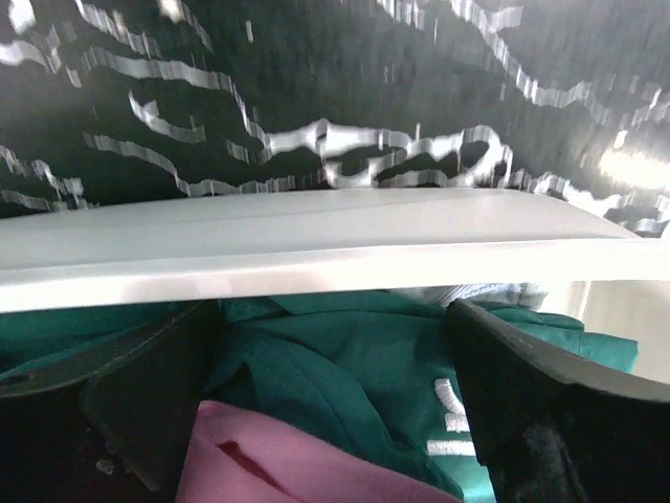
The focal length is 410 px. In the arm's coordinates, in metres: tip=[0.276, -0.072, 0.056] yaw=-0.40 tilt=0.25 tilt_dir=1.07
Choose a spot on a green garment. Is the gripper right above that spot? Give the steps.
Green garment: pixel (345, 367)
Where the gripper would land: (331, 305)
Gap right in the image ≈ 0.006 m
Gap up in the image ≈ -0.018 m
Image right, in the arm's axes = (cos(yaw), sin(yaw)) = (cos(-0.40), sin(-0.40)) = (0.921, -0.389)
Image up, in the arm's axes = (-sin(yaw), cos(yaw)) = (0.389, 0.921)
Move = gap right × image right + gap up × image up = 0.006 × (0.921, -0.389) + (-0.018) × (0.389, 0.921) = (-0.001, -0.019) m
Target = tip + move = (0.276, -0.072) + (-0.001, -0.019) = (0.275, -0.091) m
Distance to move = √((-0.001)² + (-0.019)²) = 0.019 m
Lined up (within 0.02 m)? 0.019 < 0.02, so yes
